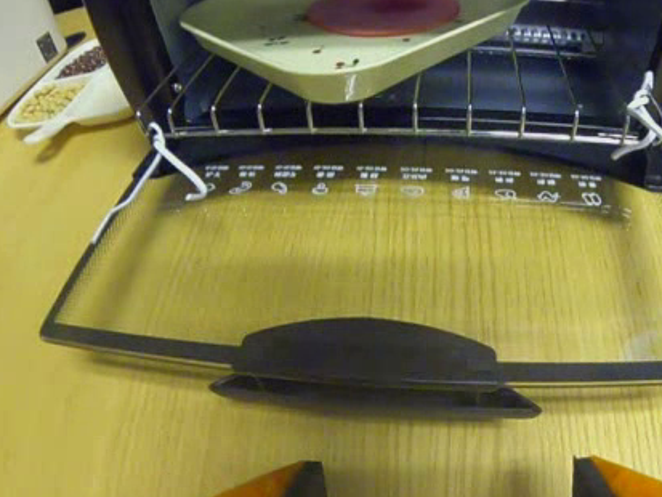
pixel (x=48, y=250) camera depth ... 29.8 cm
depth to the pale square plate seen at (x=359, y=26) ... 22.4 cm
the door handle seen at (x=371, y=356) z distance from camera ... 16.2 cm
distance from the pale square plate seen at (x=359, y=26) to the door handle seen at (x=371, y=356) ... 16.8 cm
pixel (x=446, y=444) depth value ... 18.3 cm
